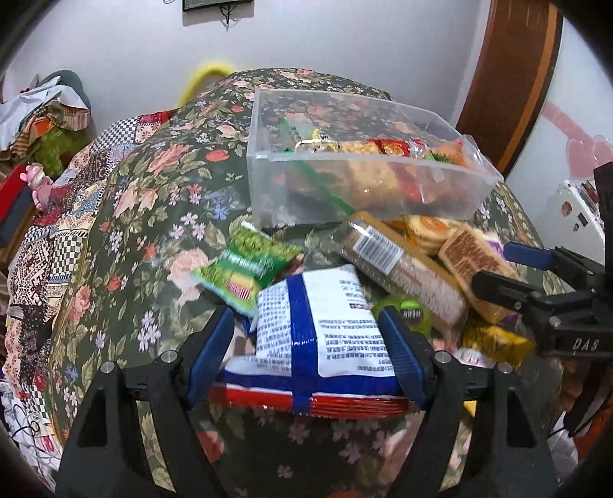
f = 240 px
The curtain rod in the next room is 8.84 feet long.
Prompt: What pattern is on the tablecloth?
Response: It has a floral pattern on a dark background.

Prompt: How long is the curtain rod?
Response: 8.84 feet.

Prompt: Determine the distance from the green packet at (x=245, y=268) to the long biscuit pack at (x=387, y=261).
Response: 95 mm

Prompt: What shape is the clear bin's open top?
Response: Roughly rectangular.

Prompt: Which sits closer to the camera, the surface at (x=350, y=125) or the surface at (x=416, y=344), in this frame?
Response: The surface at (x=416, y=344)

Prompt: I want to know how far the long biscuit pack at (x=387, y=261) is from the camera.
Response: 154 mm

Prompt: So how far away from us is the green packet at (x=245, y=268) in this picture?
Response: 150 mm

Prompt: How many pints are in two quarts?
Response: There are four pints in two quarts.

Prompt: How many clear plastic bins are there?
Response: Just one.

